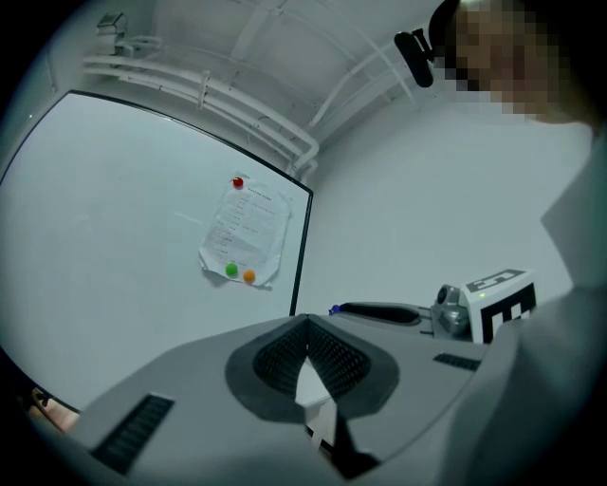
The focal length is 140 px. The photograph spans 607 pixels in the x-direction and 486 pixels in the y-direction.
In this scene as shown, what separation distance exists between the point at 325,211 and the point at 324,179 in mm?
520

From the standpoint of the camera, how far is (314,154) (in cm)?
143.0

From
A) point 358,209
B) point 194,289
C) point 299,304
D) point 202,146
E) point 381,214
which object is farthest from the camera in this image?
point 299,304

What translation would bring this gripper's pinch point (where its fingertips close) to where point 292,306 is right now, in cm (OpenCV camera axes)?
(-4.5, 13.7, 30.9)

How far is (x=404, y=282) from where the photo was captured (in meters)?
0.797

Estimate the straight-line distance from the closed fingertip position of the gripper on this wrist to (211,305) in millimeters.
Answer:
294

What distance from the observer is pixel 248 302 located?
1.109 feet

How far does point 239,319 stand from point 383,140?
73.86 inches

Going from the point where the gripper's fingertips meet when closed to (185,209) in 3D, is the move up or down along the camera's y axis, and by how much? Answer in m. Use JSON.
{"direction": "up", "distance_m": 0.137}

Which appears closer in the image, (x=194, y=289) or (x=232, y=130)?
(x=194, y=289)

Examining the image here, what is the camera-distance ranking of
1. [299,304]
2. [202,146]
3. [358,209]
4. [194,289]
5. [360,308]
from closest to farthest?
1. [360,308]
2. [194,289]
3. [202,146]
4. [358,209]
5. [299,304]

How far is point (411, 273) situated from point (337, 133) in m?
2.136

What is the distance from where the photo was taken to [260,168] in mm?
433

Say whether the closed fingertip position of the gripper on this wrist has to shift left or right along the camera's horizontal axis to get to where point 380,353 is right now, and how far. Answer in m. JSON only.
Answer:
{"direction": "right", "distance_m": 0.027}

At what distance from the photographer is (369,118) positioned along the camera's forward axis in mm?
1478

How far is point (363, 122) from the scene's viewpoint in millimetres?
1536

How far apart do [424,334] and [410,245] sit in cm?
97.2

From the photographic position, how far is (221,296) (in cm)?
30.1

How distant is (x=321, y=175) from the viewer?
1911mm

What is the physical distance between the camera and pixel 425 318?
0.111 m

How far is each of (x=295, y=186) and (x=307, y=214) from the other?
11.5 cm

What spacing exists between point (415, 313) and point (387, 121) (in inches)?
81.45

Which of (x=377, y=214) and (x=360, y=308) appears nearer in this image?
(x=360, y=308)

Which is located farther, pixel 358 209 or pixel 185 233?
pixel 358 209

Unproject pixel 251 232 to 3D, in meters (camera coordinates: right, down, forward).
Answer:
(-0.145, -0.034, 0.380)

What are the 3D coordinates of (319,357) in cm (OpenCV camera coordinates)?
(1.0, 8.1, 8.6)

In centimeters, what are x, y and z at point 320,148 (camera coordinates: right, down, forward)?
(25.4, -157.0, 208.3)
